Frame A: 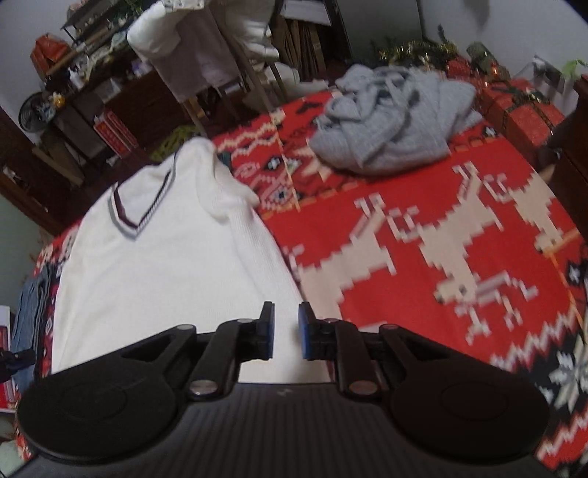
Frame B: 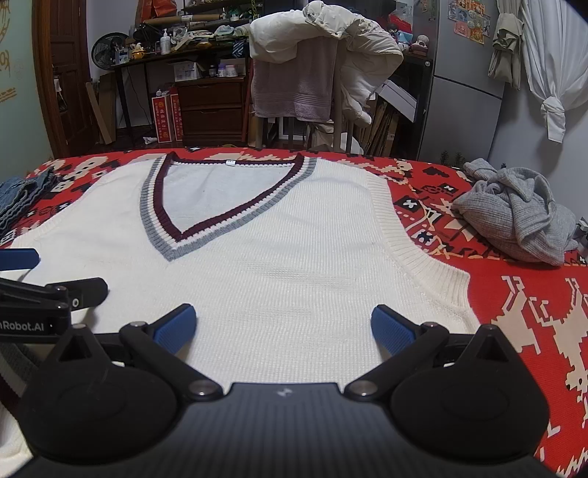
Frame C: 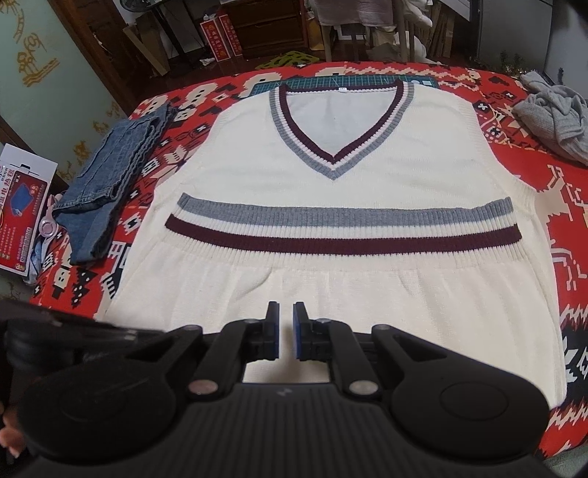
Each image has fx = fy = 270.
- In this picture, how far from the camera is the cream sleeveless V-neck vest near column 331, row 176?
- 10.1 inches.
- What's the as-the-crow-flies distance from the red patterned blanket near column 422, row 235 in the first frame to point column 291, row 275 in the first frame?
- 4.8 inches.
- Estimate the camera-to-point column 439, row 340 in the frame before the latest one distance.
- 3.1 inches.
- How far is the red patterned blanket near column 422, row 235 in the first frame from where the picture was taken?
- 8.7 inches.
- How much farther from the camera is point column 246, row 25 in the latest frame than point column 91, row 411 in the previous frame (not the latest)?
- 55.5 inches.
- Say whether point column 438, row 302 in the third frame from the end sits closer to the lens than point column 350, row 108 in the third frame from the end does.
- Yes.
